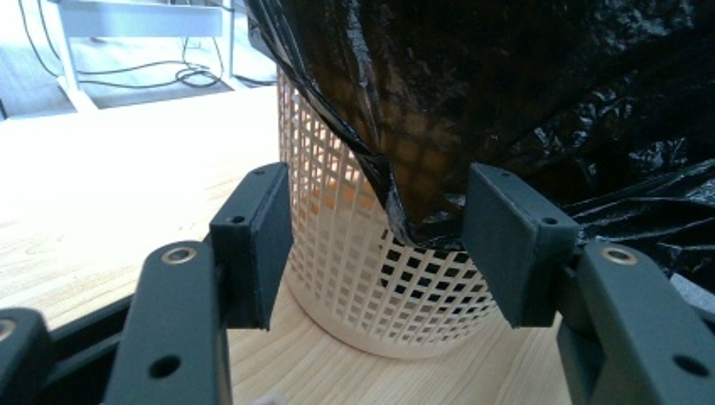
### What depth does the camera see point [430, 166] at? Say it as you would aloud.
Six inches

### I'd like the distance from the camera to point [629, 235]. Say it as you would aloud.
Five inches

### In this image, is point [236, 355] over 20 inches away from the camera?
No

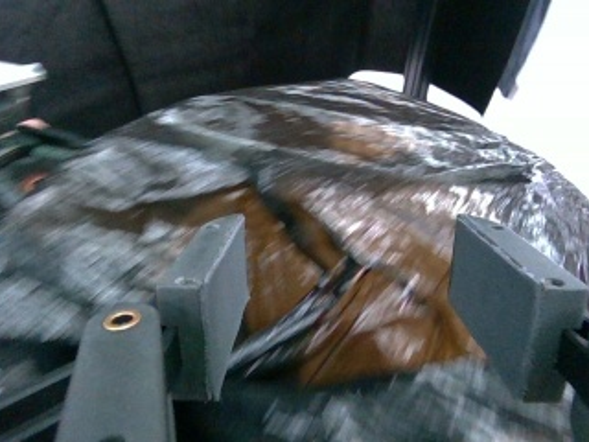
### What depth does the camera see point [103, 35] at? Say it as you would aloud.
Forty inches

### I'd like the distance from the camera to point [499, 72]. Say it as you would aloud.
Fifty-two inches

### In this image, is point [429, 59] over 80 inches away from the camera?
No

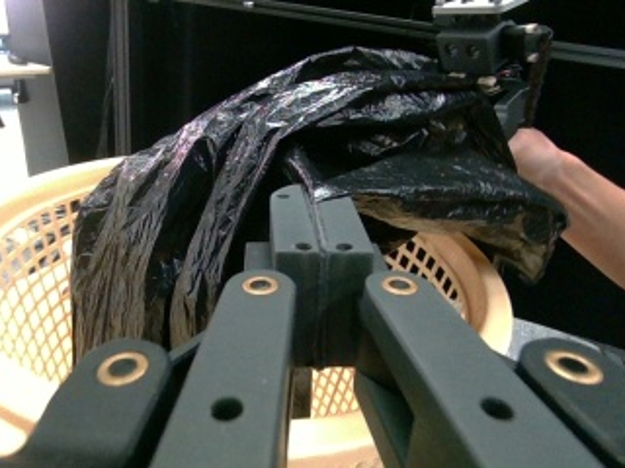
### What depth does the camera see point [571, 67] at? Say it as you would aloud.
Forty-three inches

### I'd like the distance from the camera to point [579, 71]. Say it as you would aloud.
Forty-three inches

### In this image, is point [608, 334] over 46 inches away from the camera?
Yes

